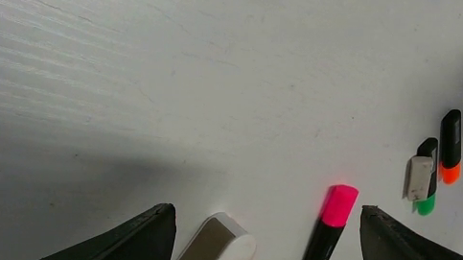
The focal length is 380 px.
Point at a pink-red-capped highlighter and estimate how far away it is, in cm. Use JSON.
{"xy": [340, 200], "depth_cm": 31.3}
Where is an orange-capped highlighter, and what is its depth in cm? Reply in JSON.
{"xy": [451, 123], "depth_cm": 40.6}
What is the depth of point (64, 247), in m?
0.180
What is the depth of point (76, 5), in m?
0.142
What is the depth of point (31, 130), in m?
0.150
